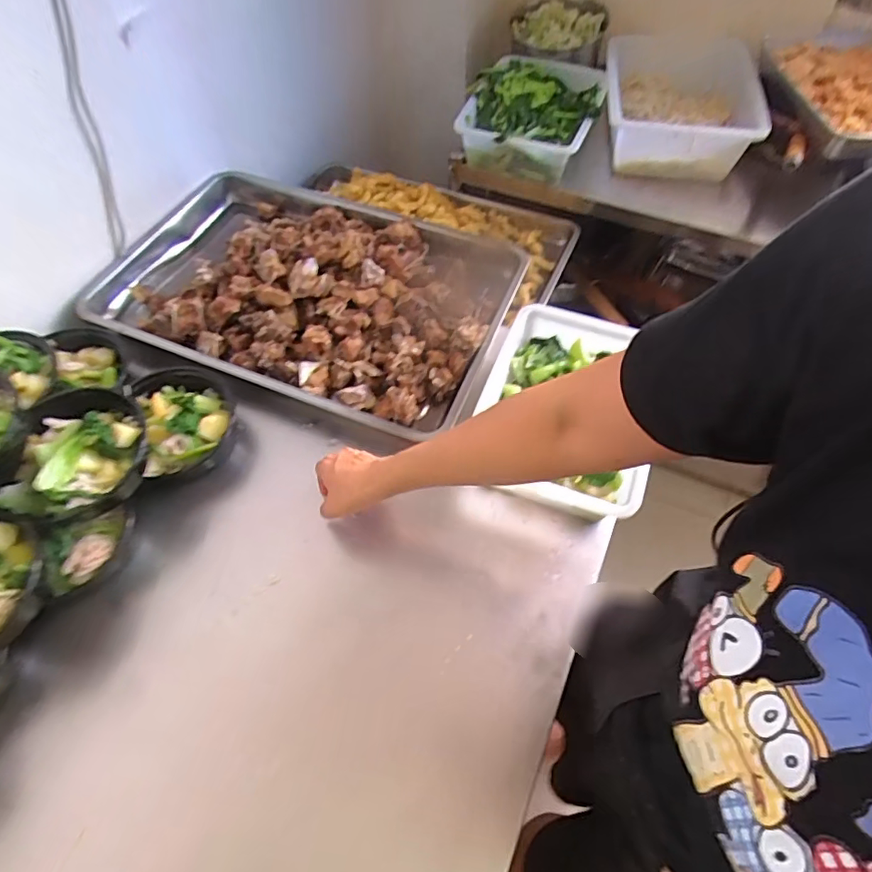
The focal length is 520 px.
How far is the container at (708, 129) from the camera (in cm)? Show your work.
Edges: (606, 108), (768, 108)
Physical size: about 32.2 cm
Size in the image = 768 - 606 = 162 px
Depth = focal length * physical size / size in the image = 520 * 32.2 / 162 = 103.4 cm
